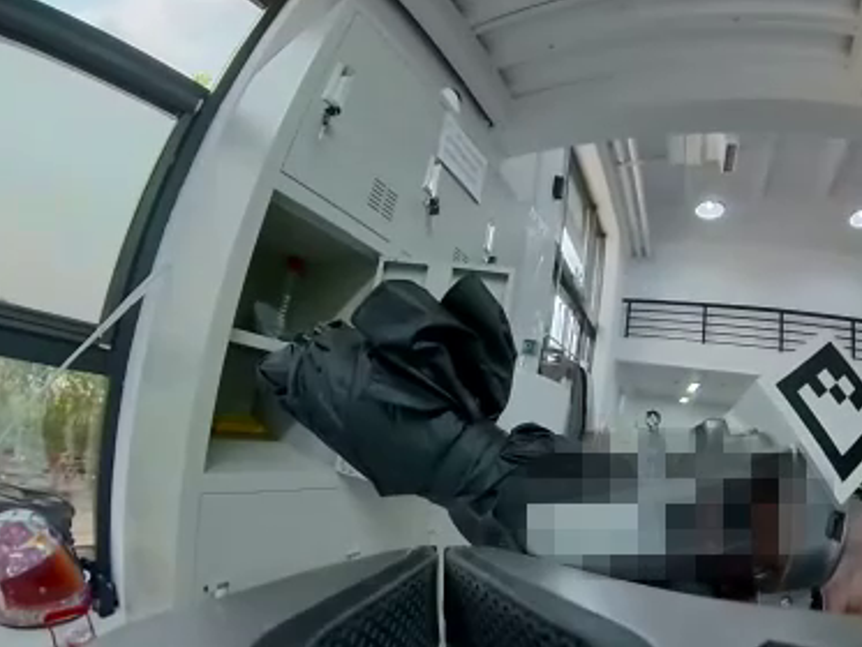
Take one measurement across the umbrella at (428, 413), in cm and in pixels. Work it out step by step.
Real size: about 11.8 cm
Edge pixels: (370, 482), (506, 322)
Apparent size = sqrt((506 - 370)^2 + (482 - 322)^2) = 210 px
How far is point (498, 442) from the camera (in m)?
0.170
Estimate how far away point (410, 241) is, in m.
0.696
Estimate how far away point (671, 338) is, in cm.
562.4
